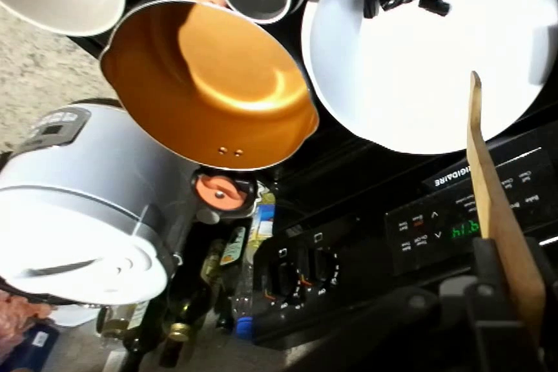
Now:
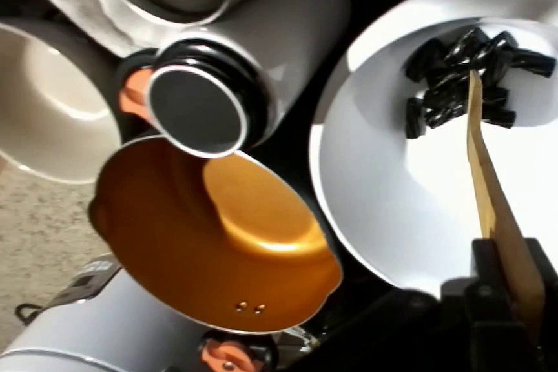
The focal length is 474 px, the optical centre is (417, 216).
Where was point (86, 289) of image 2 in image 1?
[59, 136]
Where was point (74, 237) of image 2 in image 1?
[22, 89]
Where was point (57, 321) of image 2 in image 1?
[41, 163]
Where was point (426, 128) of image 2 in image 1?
[380, 10]
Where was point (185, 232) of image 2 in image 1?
[165, 86]
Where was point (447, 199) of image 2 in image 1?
[392, 70]
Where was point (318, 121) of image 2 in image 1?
out of view
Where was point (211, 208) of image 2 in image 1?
[185, 67]
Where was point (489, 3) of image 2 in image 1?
out of view
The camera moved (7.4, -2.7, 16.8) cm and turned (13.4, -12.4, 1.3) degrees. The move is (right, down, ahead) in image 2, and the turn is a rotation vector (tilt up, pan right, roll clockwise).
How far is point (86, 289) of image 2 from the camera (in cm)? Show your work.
In image 1: (59, 136)
Lens distortion: small
With the camera's turn undone = (59, 136) rotated by (-13.4, 12.4, -1.3) degrees = (202, 257)
Shift in x = 202 - 86 = 116 px
Pixels from centre = 202 - 417 = -215 px
Depth = (focal length * move right - pixels from centre * move ahead) / shift = (474 * 7.4 - (-215) * 16.8) / 116 = (3507.6 - (-3612)) / 116 = 7119.6 / 116 = 61.4 cm
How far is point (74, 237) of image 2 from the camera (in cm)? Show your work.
In image 1: (22, 89)
Lens distortion: small
With the camera's turn undone = (22, 89) rotated by (-13.4, 12.4, -1.3) degrees = (178, 219)
Shift in x = 178 - 74 = 104 px
Pixels from centre = 178 - 417 = -239 px
Depth = (focal length * move right - pixels from centre * move ahead) / shift = (474 * 7.4 - (-239) * 16.8) / 104 = (3507.6 - (-4015.2)) / 104 = 7522.8 / 104 = 72.3 cm
